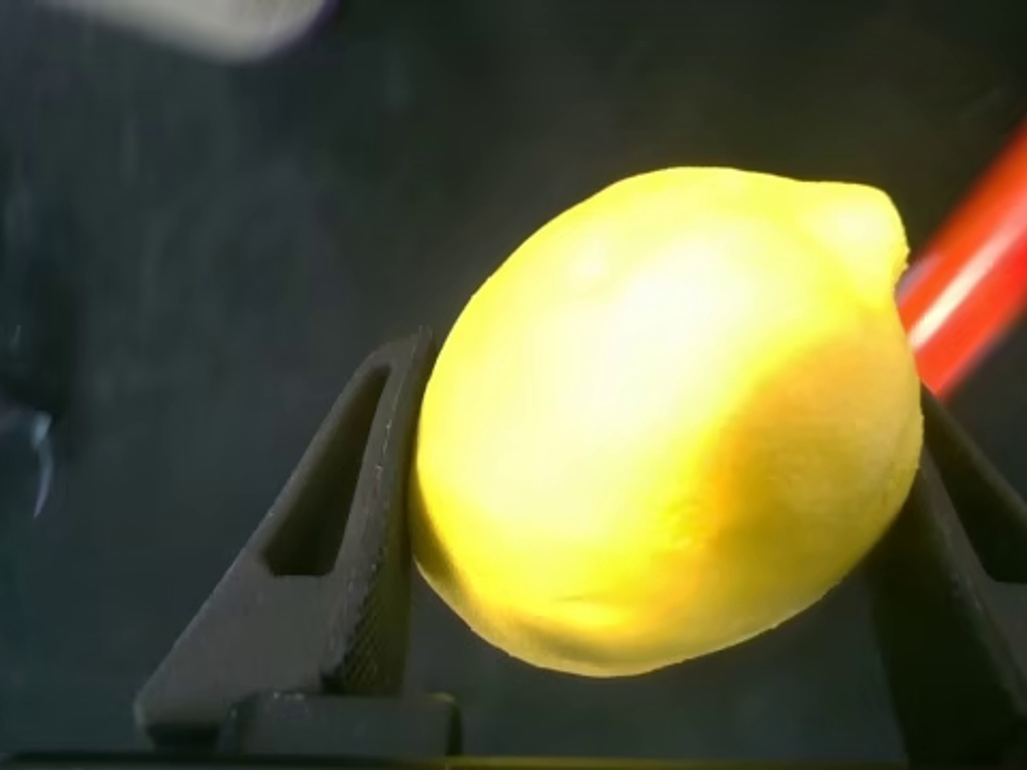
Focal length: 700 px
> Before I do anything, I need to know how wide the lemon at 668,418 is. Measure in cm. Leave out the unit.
6.3
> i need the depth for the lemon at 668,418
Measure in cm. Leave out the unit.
7.1
